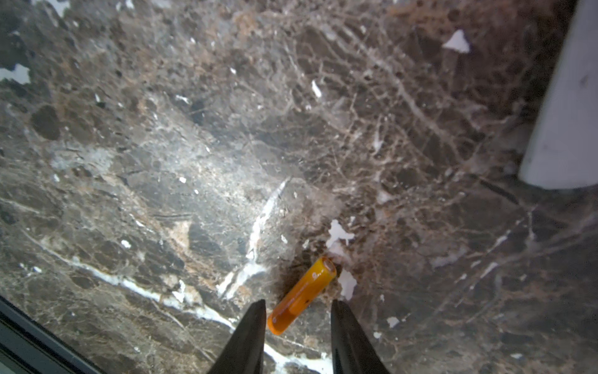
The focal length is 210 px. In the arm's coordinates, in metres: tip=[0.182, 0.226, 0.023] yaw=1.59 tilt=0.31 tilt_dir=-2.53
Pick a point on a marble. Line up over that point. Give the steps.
Marble: pixel (129, 162)
Where the gripper would land: (295, 306)
Gap right in the picture ≈ -0.085 m
Gap up in the picture ≈ 0.062 m
Picture right, in the arm's axes = (cos(yaw), sin(yaw)) = (cos(1.59), sin(1.59)) = (-0.019, 1.000)
Picture up, in the arm's axes = (-sin(yaw), cos(yaw)) = (-1.000, -0.019)
Move = gap right * picture right + gap up * picture up = -0.085 * (-0.019, 1.000) + 0.062 * (-1.000, -0.019) = (-0.060, -0.086) m
Target = tip + move = (0.182, 0.226) + (-0.060, -0.086) = (0.122, 0.140) m
Length of the move = sqrt((-0.060)^2 + (-0.086)^2) = 0.105 m
Lined up already (within 0.02 m)? 0.105 >= 0.02, so no
